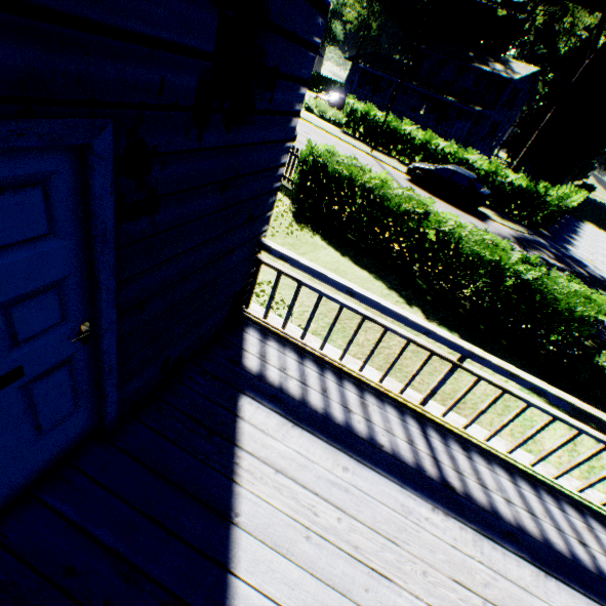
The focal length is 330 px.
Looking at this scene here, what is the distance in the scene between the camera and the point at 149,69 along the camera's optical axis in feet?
4.65

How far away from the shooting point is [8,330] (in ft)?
5.00

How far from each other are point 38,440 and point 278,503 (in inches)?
66.5

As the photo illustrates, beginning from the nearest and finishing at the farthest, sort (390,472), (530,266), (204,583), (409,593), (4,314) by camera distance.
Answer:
(4,314) < (204,583) < (409,593) < (390,472) < (530,266)

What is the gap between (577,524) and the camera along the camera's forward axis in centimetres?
327

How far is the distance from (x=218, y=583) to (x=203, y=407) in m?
1.30

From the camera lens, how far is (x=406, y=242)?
9039 mm

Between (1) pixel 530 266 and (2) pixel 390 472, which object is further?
(1) pixel 530 266

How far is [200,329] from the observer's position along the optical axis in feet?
10.6

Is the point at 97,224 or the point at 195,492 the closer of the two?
the point at 97,224

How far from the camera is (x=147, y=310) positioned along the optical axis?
7.42ft

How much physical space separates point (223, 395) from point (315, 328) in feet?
9.72

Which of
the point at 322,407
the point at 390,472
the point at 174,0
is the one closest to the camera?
the point at 174,0

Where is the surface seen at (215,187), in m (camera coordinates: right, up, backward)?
(-0.60, 0.80, -2.29)

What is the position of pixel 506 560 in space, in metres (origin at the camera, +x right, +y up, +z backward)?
(1.75, -2.21, -2.76)

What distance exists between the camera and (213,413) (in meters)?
2.99

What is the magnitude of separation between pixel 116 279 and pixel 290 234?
7051 millimetres

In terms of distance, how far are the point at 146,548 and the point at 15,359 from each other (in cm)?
145

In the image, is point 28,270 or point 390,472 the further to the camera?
point 390,472

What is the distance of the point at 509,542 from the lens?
2888 mm

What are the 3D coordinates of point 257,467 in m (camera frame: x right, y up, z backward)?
(-0.37, -1.37, -2.73)

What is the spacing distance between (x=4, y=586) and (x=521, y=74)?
156ft

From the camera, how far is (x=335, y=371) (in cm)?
389
